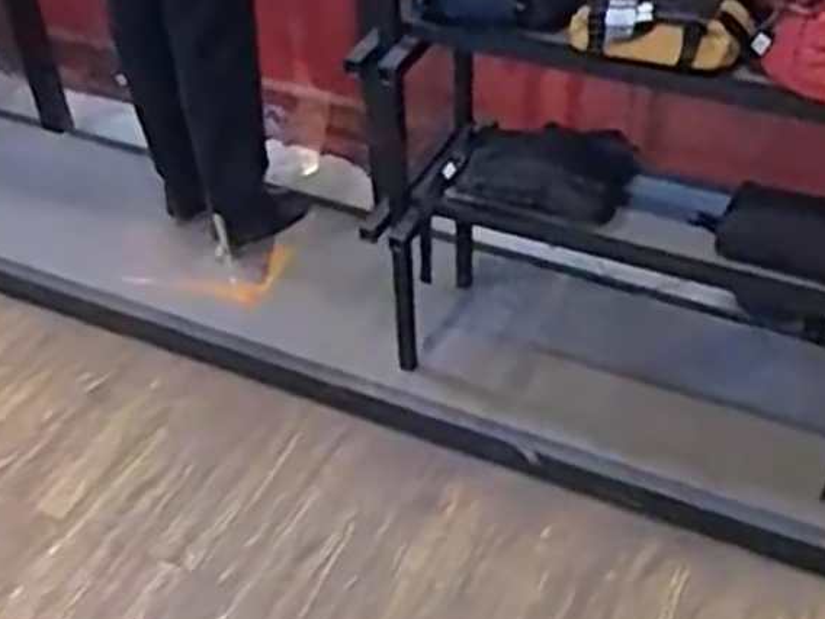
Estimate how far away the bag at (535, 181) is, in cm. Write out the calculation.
Endpoints: (470, 151), (631, 183)
True size ≈ 27.7 cm
Size in pixels = √((631 - 470)² + (183 - 151)²) = 164 px
Focal length ≈ 1090 px
Depth = focal length × true size / size in pixels = 1090 × 27.7 / 164 = 184.1 cm
